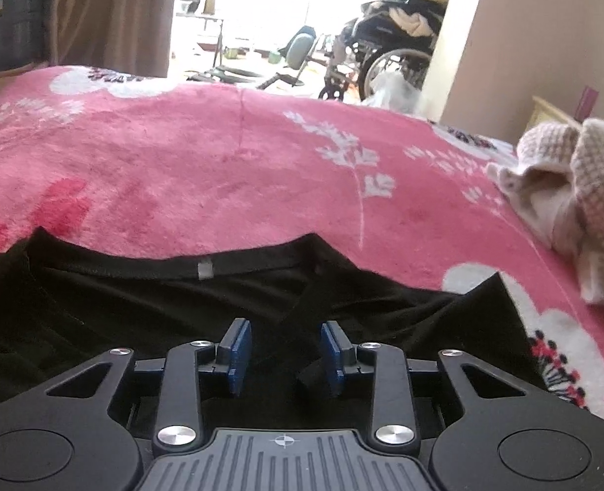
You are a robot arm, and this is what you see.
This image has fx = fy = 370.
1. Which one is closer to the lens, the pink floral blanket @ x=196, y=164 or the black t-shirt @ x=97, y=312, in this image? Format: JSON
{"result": "black t-shirt"}
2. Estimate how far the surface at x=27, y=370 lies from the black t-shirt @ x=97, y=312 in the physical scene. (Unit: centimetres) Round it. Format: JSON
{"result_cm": 5}
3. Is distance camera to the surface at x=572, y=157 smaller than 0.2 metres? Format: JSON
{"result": false}
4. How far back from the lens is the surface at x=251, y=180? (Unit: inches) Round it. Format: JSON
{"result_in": 13}
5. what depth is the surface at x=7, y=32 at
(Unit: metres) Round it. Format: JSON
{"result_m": 0.80}
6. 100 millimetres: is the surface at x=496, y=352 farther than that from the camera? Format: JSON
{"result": true}
